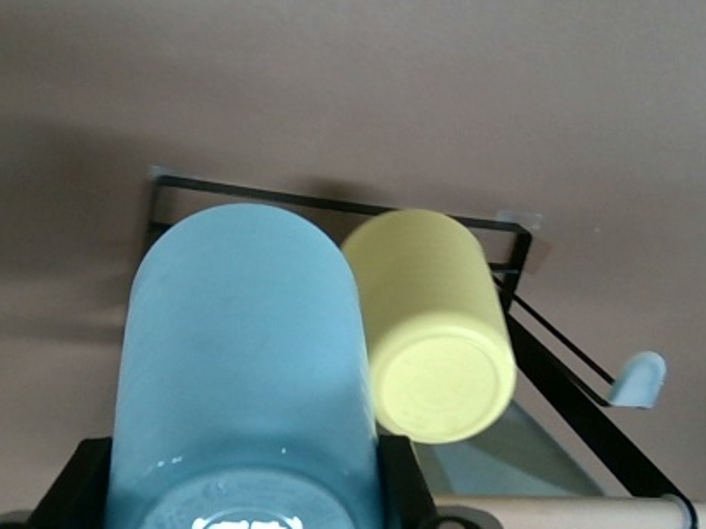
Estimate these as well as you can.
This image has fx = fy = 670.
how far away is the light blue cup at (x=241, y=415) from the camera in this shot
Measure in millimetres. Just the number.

131

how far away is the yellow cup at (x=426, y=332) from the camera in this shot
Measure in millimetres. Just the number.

261

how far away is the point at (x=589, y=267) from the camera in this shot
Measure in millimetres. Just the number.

469

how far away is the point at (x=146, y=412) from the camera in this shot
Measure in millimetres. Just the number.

138

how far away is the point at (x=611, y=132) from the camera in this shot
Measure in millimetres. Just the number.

429

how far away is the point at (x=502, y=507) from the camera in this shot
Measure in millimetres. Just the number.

271

